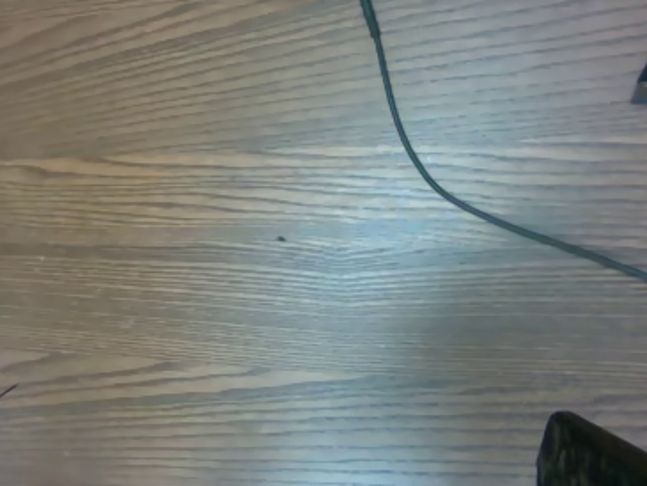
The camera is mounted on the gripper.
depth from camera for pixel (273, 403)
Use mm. Maybe 430 millimetres.
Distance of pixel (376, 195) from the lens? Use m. Estimated at 0.418 metres.
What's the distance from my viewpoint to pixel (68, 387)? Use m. Estimated at 0.461 metres.
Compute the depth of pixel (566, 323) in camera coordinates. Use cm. 39.6 centimetres.
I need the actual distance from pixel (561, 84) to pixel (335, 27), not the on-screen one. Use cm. About 16.0 centimetres, straight-line.
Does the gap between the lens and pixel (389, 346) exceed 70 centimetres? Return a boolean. False
